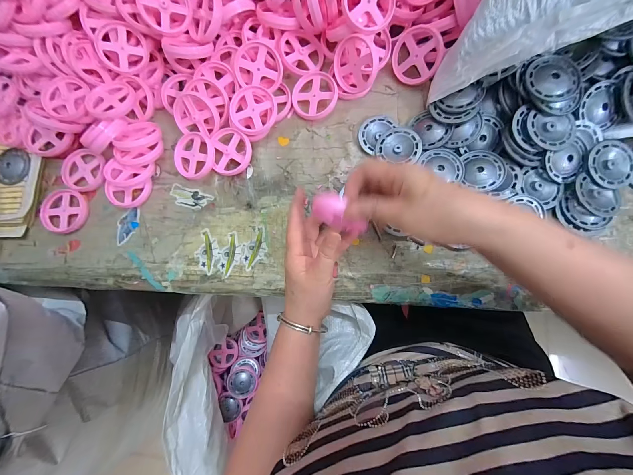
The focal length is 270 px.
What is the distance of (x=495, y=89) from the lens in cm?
33.5

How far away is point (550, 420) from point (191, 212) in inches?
16.68

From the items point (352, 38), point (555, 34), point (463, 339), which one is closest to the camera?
point (555, 34)

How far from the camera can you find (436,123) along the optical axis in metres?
0.35

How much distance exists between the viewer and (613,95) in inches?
12.49

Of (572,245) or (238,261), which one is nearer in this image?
(572,245)

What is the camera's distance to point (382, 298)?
13.50 inches

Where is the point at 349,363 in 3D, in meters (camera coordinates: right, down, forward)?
(0.043, 0.162, 0.344)

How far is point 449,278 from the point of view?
333 millimetres

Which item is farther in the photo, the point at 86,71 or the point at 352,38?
the point at 86,71

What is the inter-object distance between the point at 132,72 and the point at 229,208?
0.25m

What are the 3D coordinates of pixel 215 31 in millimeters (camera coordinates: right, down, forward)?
(-136, -275, 358)

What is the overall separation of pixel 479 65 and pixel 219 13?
0.33 metres

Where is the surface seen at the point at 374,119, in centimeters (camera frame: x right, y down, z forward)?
(8.0, -16.4, 37.1)

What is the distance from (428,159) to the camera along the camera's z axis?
13.70 inches

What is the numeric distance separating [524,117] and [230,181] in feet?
1.25

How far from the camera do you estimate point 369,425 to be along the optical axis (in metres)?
0.22

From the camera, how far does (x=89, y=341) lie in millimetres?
452

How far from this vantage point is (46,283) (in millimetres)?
393

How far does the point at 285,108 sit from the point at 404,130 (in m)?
0.17

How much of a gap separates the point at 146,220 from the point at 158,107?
175 mm

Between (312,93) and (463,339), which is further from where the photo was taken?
(463,339)

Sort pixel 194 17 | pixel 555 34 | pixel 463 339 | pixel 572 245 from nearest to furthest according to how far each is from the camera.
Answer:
1. pixel 572 245
2. pixel 555 34
3. pixel 194 17
4. pixel 463 339
